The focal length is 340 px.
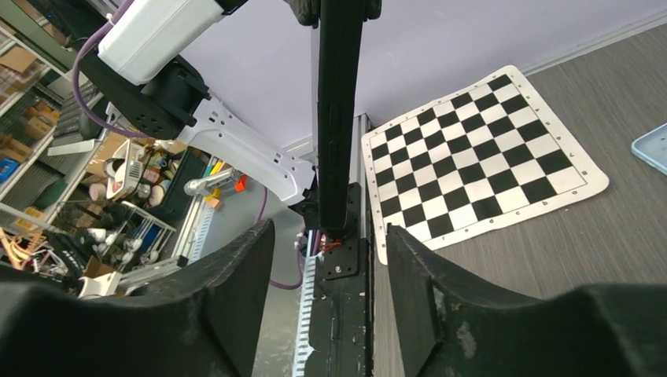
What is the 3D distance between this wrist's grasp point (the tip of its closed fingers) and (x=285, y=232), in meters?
0.59

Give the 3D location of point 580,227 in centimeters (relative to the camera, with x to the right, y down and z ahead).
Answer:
(31.5, 4.9, 43.2)

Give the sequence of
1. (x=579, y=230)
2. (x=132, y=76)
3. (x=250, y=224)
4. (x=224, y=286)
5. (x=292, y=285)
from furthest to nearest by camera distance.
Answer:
1. (x=250, y=224)
2. (x=292, y=285)
3. (x=579, y=230)
4. (x=132, y=76)
5. (x=224, y=286)

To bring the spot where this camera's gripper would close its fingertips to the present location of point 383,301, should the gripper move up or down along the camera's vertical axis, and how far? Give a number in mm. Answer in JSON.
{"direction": "down", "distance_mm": 155}

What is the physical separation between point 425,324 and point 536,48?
2.485ft

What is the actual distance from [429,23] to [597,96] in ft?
1.01

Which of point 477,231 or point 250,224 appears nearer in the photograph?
point 477,231

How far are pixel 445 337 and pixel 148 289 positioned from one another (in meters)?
0.07

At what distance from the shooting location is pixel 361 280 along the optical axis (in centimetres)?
55.7

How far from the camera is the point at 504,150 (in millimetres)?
556

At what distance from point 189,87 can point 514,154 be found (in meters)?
0.49

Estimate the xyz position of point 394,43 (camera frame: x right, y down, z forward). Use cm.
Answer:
(11.8, -29.2, 67.7)

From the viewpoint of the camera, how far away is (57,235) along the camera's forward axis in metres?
2.38

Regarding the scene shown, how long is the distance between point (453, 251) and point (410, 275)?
0.44 meters

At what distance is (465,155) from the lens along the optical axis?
0.59 metres

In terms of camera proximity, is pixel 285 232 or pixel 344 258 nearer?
pixel 344 258

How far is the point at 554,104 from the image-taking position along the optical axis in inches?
21.84

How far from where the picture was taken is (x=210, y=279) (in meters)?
0.08

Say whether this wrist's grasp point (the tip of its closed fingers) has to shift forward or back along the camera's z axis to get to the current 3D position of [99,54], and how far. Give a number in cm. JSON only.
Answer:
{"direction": "forward", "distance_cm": 20.4}

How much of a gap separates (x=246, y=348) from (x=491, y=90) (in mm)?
674

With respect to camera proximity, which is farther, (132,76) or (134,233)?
(134,233)

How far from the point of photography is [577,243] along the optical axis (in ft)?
1.39

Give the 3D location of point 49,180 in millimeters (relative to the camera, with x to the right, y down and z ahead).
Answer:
(-2770, -91, 3263)

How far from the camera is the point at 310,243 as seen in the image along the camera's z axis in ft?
2.21

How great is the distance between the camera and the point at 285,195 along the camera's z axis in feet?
1.72

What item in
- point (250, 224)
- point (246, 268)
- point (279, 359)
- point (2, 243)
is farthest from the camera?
point (2, 243)

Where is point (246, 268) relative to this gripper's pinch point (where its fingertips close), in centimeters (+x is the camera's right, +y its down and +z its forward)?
(-2.5, 0.8, -4.4)
